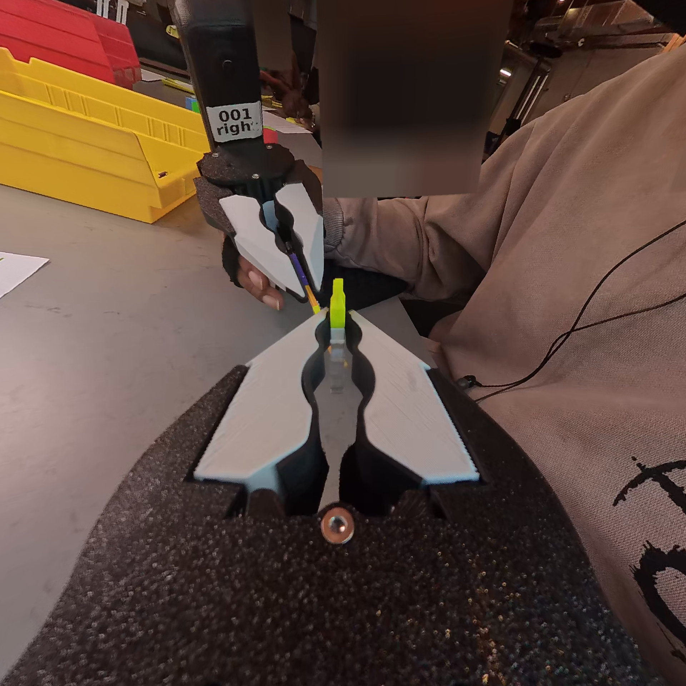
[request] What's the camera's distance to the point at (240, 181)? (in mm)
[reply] 215 millimeters
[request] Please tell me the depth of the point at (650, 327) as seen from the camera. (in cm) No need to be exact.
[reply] 18 centimeters
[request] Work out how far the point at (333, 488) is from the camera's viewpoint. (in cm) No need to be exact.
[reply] 19 centimeters
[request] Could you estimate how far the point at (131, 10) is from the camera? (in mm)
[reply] 1040 millimeters
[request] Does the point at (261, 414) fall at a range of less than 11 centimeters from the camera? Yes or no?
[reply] yes
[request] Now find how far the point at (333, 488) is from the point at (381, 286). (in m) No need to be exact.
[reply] 0.26 meters
